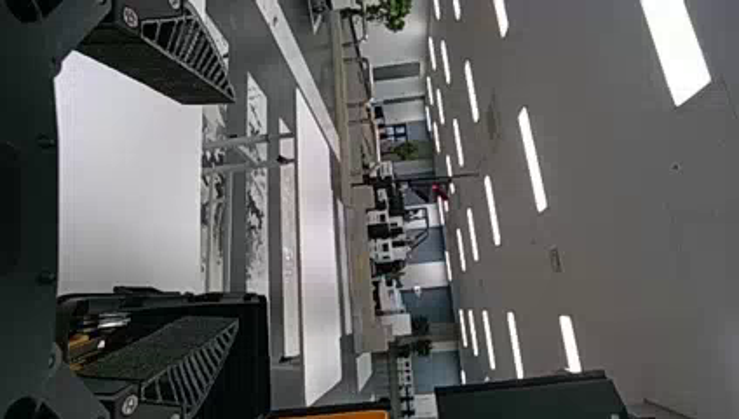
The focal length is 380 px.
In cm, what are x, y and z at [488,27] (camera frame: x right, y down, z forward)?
(170.2, -271.2, 565.5)

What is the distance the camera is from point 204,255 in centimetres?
205.6

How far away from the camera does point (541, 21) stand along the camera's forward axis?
12.861ft

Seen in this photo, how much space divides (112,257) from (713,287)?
2.724m

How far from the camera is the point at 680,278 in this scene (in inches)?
90.44

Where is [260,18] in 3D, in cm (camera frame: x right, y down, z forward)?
(-102.4, -168.9, 335.7)

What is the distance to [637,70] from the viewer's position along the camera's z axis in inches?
99.39

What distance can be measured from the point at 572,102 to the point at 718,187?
1.691 metres

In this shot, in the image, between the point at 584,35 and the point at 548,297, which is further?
the point at 548,297

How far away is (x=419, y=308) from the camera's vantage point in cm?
1017.6

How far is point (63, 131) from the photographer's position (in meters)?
0.434

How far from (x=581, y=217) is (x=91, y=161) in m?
3.762

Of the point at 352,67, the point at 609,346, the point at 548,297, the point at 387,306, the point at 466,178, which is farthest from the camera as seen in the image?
the point at 387,306

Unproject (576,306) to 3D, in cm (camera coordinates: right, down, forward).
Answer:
(199.1, 97.9, 373.8)

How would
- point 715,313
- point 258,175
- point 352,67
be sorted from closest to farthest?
point 715,313 < point 258,175 < point 352,67

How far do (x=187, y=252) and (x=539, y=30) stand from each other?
172.02 inches

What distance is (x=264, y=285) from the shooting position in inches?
111.88

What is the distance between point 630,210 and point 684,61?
1060mm

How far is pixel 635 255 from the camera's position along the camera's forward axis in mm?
2720

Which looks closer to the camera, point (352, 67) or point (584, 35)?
point (584, 35)

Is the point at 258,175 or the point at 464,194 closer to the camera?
the point at 258,175

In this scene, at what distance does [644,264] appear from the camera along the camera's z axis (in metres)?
2.625

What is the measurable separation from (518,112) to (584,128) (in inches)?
65.94
